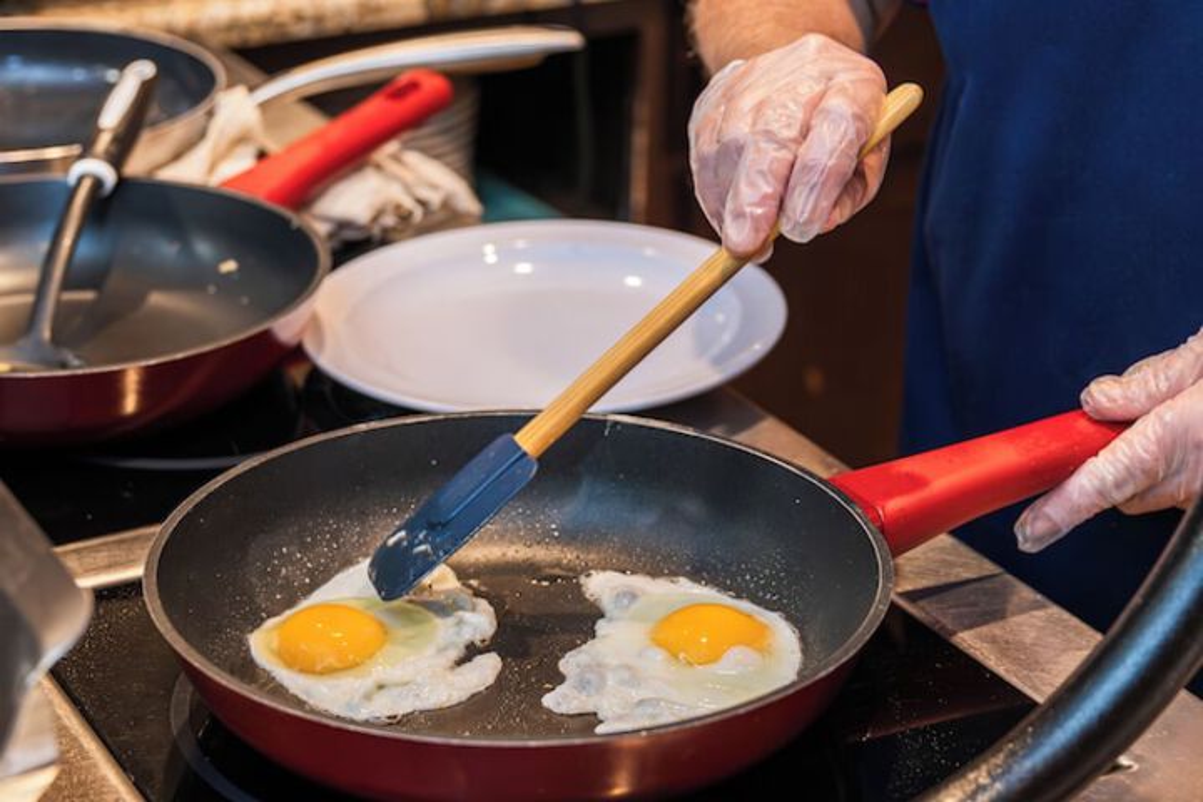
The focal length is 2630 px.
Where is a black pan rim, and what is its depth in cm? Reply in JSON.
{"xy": [443, 739], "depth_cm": 96.3}
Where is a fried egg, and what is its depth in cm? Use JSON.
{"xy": [670, 652], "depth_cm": 110.4}
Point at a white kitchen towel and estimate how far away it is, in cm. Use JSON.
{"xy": [350, 197], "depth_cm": 151.4}
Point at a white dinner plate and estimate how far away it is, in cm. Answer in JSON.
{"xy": [532, 318], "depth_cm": 143.4}
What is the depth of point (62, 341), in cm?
135.2
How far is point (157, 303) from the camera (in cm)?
139.9
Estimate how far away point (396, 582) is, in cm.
112.0
